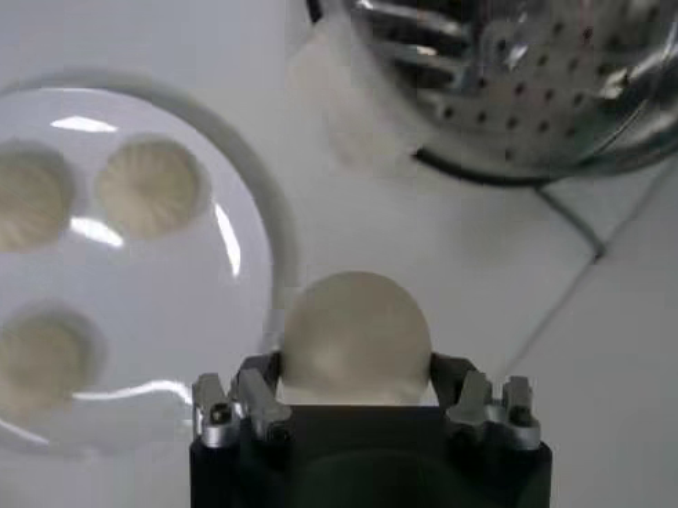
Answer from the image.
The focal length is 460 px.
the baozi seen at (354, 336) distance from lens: 23.0 cm
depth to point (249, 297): 42.3 cm
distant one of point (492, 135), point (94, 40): point (94, 40)
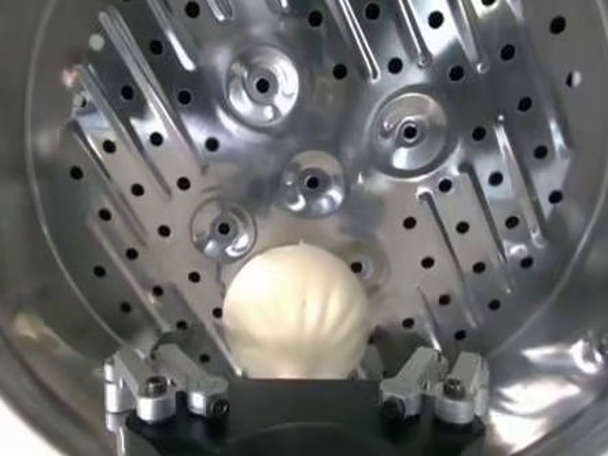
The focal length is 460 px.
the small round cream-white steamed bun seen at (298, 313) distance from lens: 23.3 cm
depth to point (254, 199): 22.7 cm
